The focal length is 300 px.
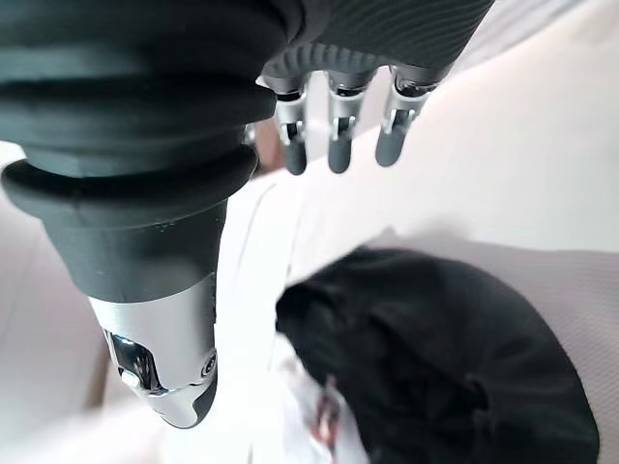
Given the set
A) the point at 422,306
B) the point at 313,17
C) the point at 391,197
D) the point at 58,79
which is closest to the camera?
the point at 58,79

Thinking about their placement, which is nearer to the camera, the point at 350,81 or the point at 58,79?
the point at 58,79

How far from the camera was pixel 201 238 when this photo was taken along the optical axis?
0.223 ft

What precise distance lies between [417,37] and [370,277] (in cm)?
27.1

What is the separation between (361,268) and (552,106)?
23.4 cm

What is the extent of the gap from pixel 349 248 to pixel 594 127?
0.927ft

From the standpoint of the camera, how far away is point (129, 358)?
79 millimetres

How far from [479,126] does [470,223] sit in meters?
0.116

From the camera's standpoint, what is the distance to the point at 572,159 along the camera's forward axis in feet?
0.853

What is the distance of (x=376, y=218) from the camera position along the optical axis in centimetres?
42.1

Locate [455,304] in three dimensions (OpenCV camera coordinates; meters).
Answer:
(0.136, 0.051, 0.265)

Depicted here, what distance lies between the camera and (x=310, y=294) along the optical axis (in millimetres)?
339

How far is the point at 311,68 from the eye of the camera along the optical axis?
9.5 centimetres

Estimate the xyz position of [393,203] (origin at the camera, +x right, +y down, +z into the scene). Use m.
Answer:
(0.126, -0.056, 0.404)

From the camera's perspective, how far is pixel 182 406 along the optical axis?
10.2cm

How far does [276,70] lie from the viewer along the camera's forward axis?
9.3 cm

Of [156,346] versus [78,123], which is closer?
[78,123]
